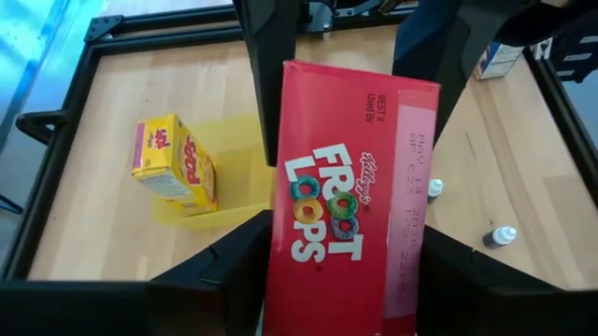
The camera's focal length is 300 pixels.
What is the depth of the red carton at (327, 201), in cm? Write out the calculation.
Real size ≈ 3.9 cm
Opposite edges: (275, 197), (424, 209)
Size in the image = sqrt((424 - 275)^2 + (209 - 197)^2) = 149 px
Depth = focal length * real size / size in the image = 300 * 3.9 / 149 = 7.9 cm
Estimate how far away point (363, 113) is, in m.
0.08
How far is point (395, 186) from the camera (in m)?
0.08
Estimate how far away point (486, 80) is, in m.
0.45
